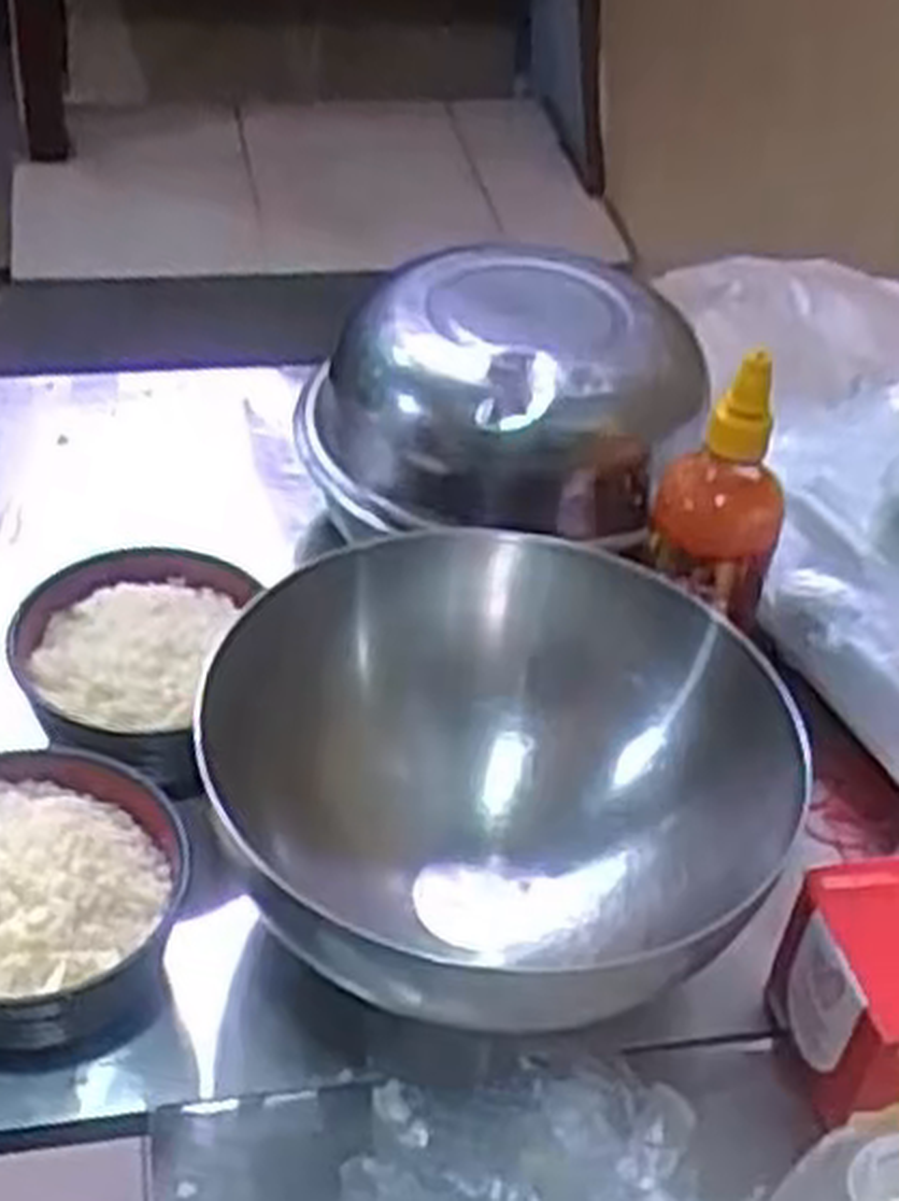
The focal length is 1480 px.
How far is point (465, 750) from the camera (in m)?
0.641
